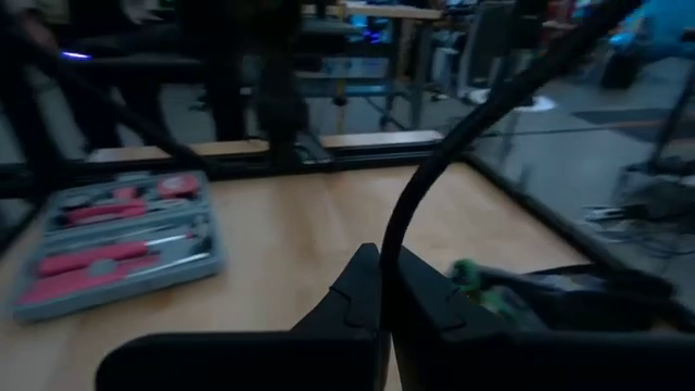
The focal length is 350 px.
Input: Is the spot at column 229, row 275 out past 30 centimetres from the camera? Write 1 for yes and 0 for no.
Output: 1
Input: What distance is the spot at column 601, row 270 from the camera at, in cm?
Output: 40 centimetres.
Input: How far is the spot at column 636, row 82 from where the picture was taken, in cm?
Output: 545 centimetres.
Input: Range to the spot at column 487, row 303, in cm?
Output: 36 centimetres.
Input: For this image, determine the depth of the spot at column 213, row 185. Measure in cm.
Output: 61 centimetres.
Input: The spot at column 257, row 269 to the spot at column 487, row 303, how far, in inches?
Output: 10 inches.
